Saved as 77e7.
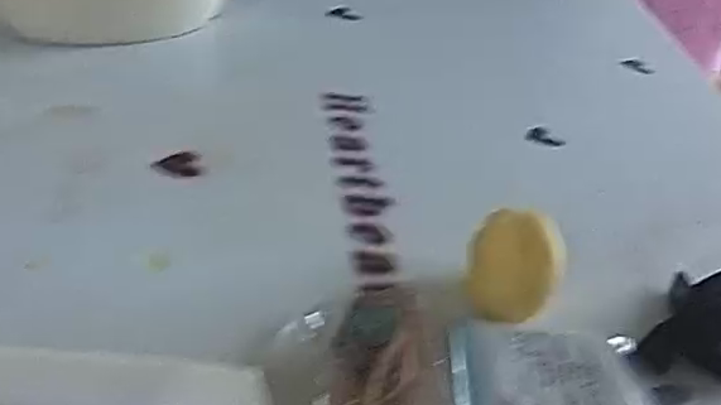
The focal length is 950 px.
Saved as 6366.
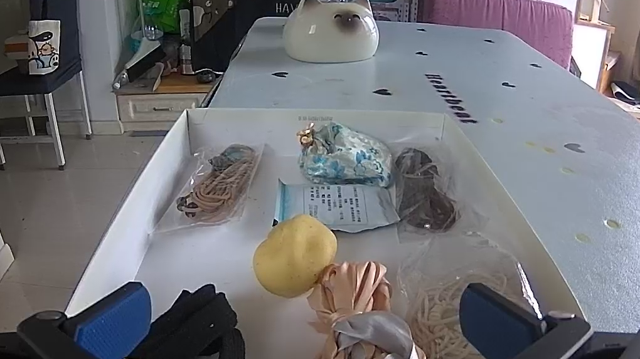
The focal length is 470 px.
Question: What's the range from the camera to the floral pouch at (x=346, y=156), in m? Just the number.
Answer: 0.407

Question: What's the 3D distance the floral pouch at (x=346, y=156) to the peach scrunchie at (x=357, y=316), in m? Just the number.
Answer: 0.195

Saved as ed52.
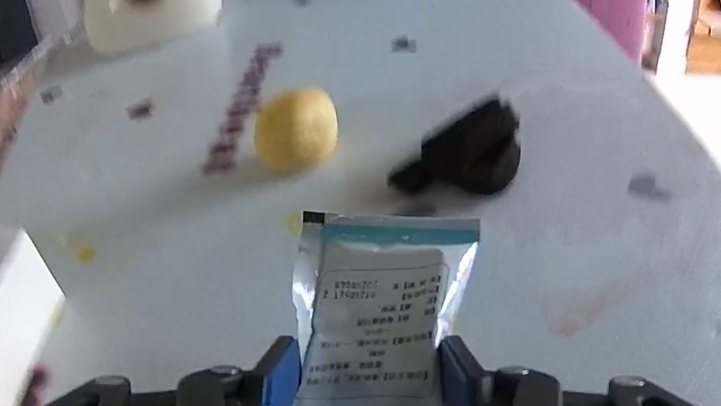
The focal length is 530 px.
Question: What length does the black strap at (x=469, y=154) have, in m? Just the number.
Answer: 0.077

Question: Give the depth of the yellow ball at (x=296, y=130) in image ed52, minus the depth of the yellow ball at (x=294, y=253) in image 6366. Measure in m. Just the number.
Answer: 0.045

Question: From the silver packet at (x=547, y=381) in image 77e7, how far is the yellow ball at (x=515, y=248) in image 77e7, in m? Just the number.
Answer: 0.064

